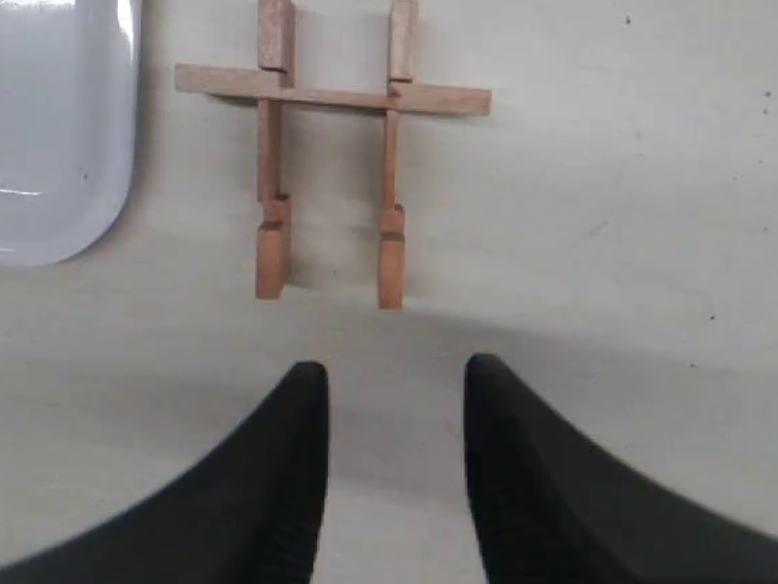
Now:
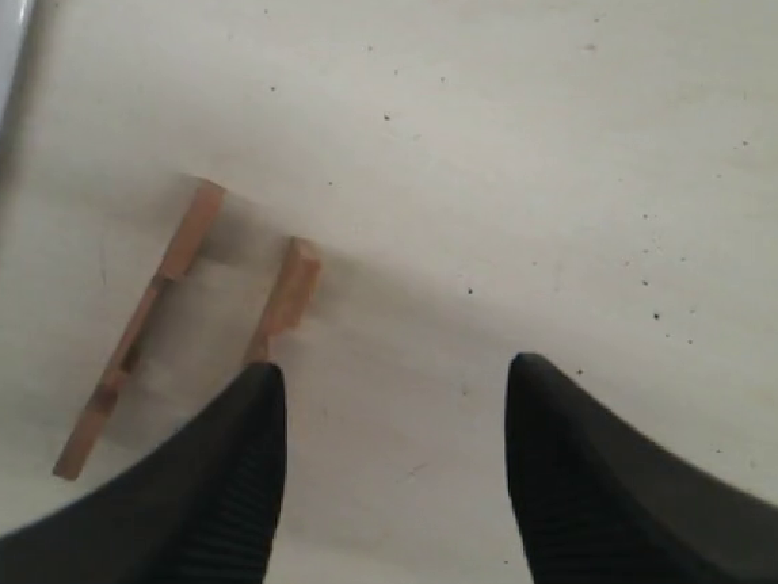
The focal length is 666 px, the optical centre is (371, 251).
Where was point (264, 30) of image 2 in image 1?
out of view
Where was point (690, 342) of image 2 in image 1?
out of view
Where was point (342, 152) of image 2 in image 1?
out of view
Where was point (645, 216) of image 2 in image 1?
out of view
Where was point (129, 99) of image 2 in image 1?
out of view
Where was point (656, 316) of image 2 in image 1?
out of view
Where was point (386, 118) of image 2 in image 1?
out of view
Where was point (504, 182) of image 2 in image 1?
out of view
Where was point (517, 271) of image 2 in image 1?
out of view
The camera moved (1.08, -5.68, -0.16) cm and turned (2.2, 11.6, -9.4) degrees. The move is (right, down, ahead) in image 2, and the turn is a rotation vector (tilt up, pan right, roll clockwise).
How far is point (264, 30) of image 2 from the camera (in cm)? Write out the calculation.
In image 1: out of view, so can't triangulate
Depth ~ 16.9 cm
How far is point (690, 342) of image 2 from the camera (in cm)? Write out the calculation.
In image 1: out of view, so can't triangulate
Depth ~ 20.6 cm
